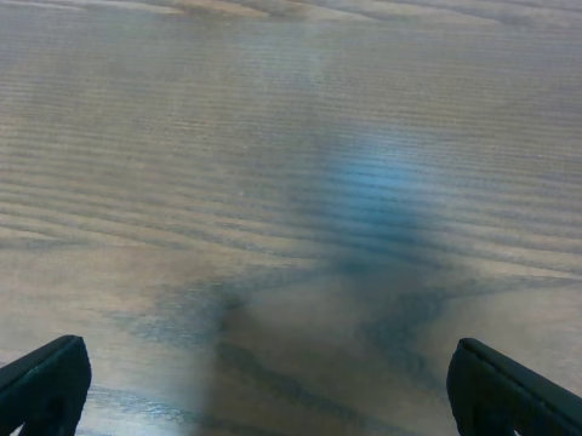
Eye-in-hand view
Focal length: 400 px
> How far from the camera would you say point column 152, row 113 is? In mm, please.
around 240 mm
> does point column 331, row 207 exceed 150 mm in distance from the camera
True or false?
true
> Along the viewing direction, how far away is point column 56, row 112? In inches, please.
around 9.4 in
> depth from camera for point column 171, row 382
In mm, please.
around 173 mm
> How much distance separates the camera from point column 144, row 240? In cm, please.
around 20.2 cm
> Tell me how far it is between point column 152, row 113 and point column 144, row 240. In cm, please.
around 8.6 cm
